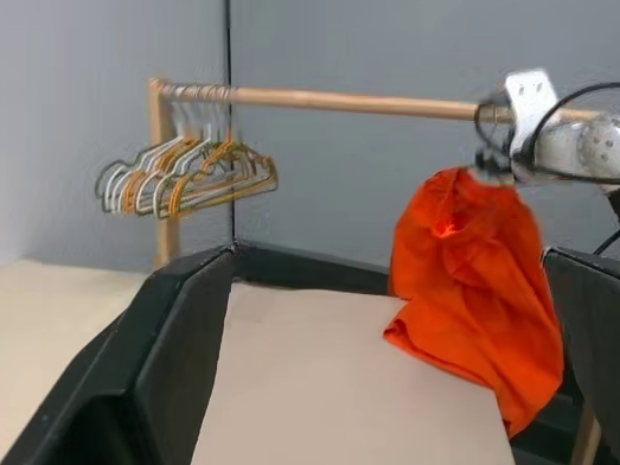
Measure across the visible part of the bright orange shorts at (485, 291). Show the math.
Real size: about 21.0 cm
Endpoints: (429, 363), (537, 226)
Size in the image = sqrt((537 - 429)^2 + (363 - 226)^2) = 174 px
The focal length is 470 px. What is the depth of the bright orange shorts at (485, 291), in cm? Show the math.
Depth = focal length * real size / size in the image = 470 * 21.0 / 174 = 56.7 cm
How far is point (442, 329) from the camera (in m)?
0.60
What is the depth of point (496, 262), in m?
0.58
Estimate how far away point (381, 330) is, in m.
0.65
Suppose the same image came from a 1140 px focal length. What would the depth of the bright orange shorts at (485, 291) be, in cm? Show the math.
Depth = focal length * real size / size in the image = 1140 * 21.0 / 174 = 137.6 cm
